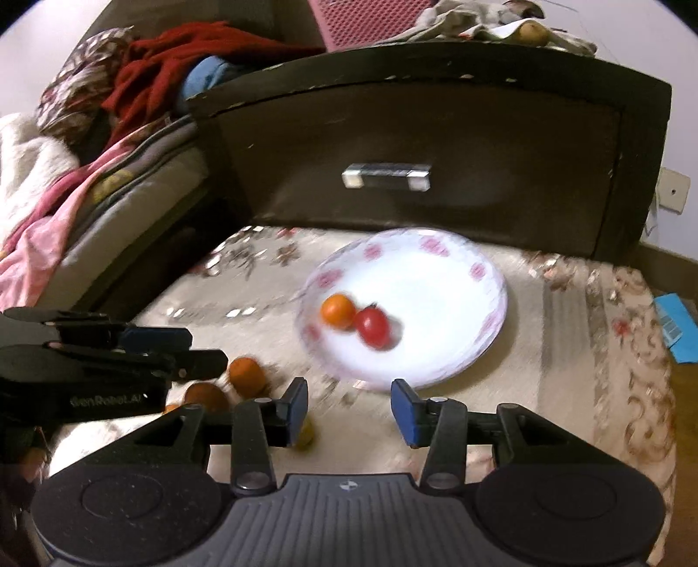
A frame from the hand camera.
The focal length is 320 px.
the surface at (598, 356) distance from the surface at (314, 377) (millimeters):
247
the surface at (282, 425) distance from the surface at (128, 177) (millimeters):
413
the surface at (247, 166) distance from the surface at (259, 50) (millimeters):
224
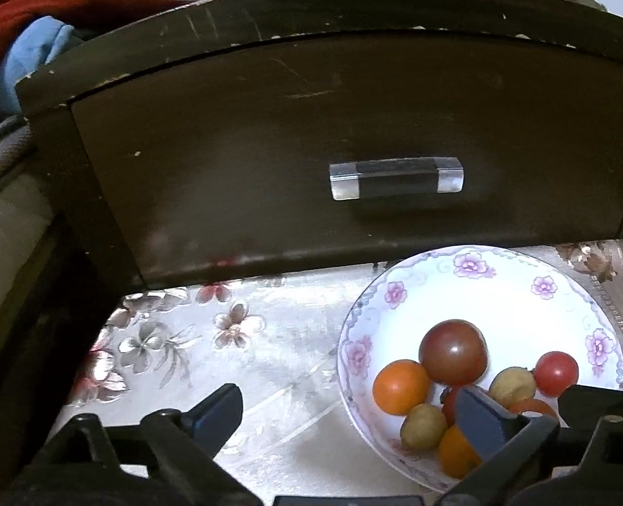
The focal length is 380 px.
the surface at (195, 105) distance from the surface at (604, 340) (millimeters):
306
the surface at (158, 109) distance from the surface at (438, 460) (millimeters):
272
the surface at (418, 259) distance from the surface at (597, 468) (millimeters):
216
